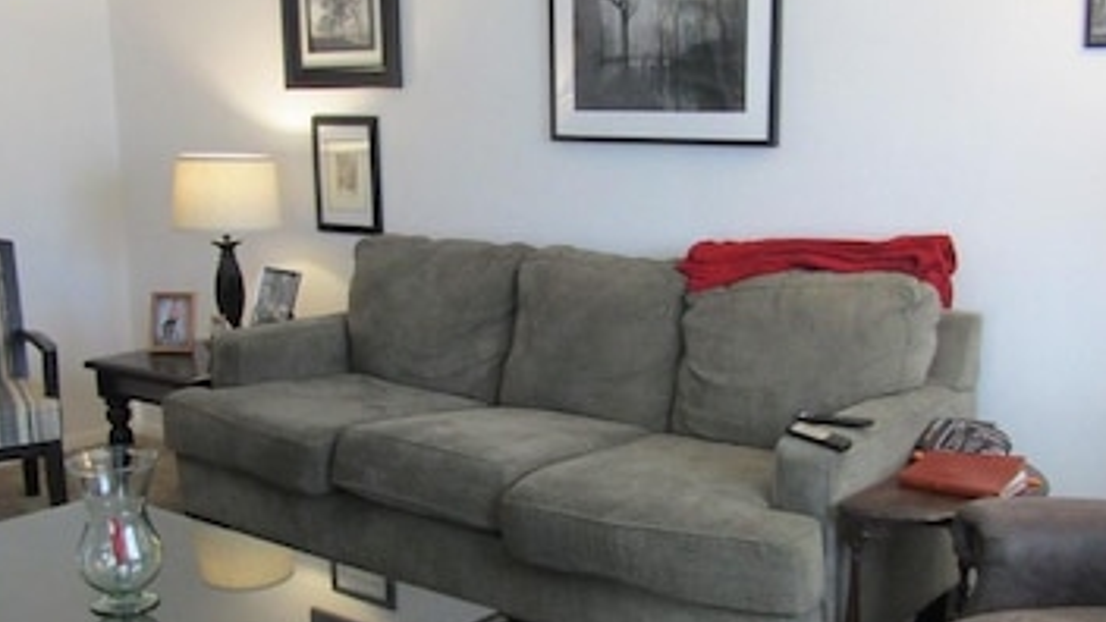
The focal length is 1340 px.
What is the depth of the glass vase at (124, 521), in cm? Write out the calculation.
Endpoints: (115, 446), (123, 617)
Real size ≈ 33.1 cm
Size in the image = √((123 - 115)² + (617 - 446)²) = 171 px
Distance = focal length · real size / size in the image = 1340 · 33.1 / 171 = 259.4 cm
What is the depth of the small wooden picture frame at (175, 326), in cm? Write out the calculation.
Endpoints: (172, 290), (172, 354)
Real size ≈ 24.0 cm
Size in the image = 354 - 290 = 64 px
Distance = focal length · real size / size in the image = 1340 · 24.0 / 64 = 502.5 cm
